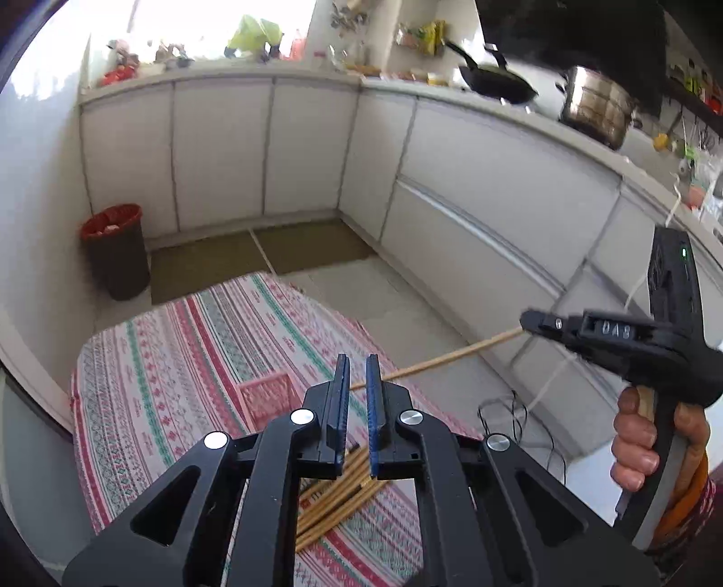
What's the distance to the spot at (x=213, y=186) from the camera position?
974 millimeters
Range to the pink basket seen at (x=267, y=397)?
329 millimeters
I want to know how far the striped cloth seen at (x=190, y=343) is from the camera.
435 millimeters
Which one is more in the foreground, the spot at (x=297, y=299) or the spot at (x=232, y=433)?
The spot at (x=232, y=433)
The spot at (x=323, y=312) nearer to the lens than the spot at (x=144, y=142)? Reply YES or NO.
YES
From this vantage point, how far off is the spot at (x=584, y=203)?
470 millimeters
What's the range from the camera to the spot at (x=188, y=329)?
452 millimeters
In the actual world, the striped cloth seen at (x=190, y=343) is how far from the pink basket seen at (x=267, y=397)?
223 millimeters
